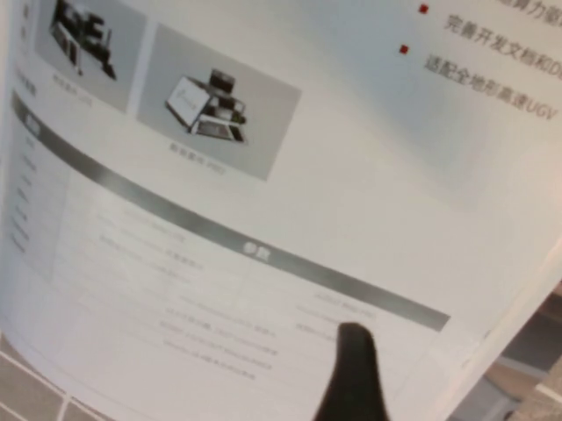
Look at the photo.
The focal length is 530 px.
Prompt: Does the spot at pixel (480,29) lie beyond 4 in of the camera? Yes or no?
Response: Yes.

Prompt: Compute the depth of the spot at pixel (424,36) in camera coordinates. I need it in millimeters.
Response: ~143 mm.

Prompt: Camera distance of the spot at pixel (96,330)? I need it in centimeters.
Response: ~21.1 cm.

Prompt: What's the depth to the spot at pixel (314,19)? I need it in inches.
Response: ~5.8 in.

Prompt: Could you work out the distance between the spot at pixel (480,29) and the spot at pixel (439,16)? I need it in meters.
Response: ~0.011 m.

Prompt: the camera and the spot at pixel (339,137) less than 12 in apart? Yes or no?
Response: Yes.

